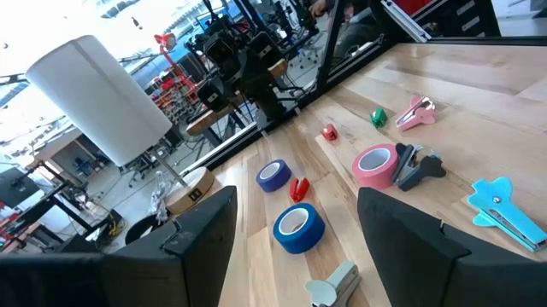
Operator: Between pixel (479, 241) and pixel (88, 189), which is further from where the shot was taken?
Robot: Pixel (88, 189).
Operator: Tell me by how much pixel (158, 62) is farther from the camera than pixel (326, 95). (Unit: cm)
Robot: 360.0 centimetres.
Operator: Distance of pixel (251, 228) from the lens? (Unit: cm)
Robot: 44.2 centimetres.
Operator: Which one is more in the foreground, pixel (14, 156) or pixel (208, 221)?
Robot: Pixel (208, 221).
